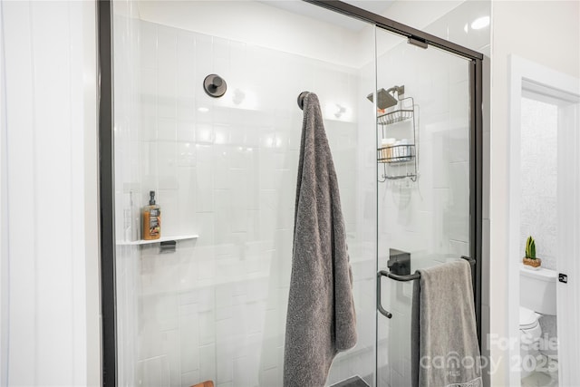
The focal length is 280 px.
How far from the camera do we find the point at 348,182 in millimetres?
1021

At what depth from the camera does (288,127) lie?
104 cm

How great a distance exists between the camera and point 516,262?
1162 millimetres

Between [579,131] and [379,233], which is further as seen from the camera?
[579,131]

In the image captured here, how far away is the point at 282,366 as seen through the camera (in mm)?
1056

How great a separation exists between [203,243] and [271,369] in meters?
0.55

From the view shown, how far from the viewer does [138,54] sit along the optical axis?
0.89 m

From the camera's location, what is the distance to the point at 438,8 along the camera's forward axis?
1258mm

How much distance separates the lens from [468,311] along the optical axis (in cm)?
105

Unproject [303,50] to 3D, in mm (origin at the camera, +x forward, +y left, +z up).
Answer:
(1071, -51, 553)

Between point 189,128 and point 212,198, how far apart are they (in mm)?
262

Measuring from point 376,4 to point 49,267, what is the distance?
1773 mm

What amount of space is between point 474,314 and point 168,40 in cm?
150

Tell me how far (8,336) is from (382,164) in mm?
1014

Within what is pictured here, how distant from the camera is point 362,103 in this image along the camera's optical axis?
3.36 feet

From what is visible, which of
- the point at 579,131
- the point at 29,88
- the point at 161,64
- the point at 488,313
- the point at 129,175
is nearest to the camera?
the point at 29,88

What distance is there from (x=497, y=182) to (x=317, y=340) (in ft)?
3.18

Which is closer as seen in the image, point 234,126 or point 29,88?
point 29,88

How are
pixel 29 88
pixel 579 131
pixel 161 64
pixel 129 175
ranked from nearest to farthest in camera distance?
pixel 29 88 < pixel 129 175 < pixel 161 64 < pixel 579 131

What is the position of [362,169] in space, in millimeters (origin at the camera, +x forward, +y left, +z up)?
(1034, -272, 91)

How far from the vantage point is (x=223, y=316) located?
105 centimetres

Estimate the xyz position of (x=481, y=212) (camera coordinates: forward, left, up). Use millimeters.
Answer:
(1149, -794, -79)

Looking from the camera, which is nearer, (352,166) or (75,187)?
(75,187)
